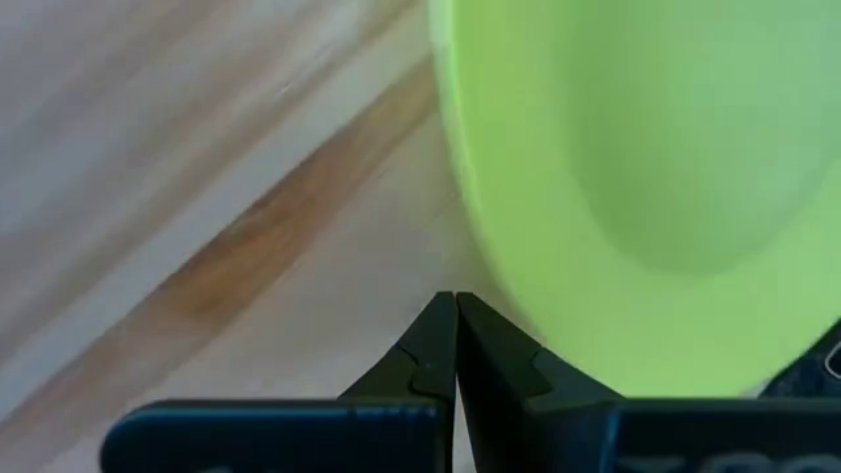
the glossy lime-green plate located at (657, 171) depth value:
0.13 m
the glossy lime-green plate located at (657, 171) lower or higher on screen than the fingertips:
higher
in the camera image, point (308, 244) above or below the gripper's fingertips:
above
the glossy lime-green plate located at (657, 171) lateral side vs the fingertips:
right
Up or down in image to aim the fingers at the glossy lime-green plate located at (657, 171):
up
